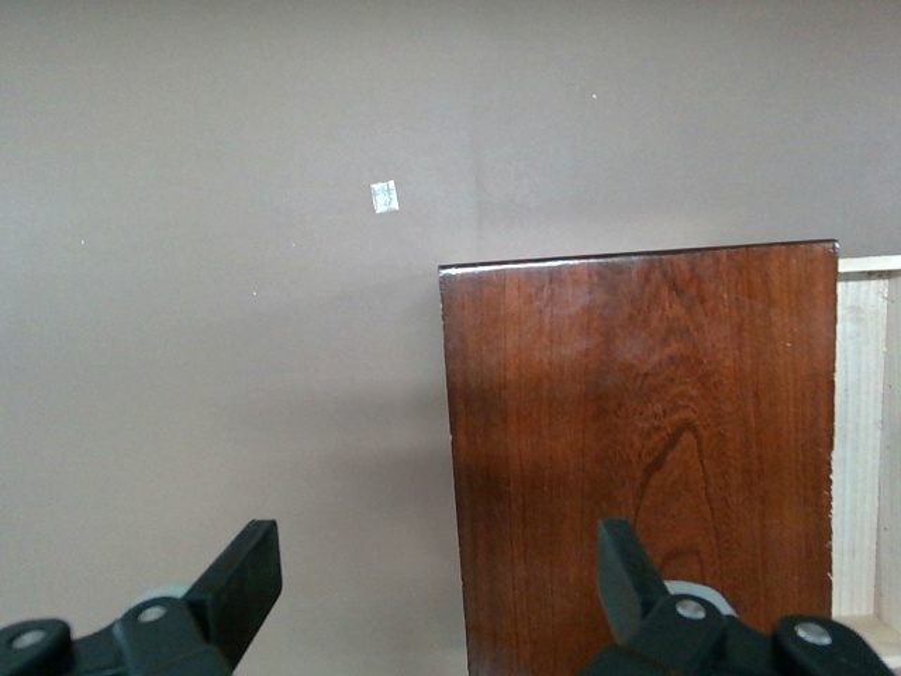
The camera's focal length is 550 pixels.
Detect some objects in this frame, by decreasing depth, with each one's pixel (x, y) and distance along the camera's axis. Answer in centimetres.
white tape piece: [385, 199], 54.9 cm
light wooden shelf: [866, 521], 46.1 cm
brown wooden board: [683, 396], 35.7 cm

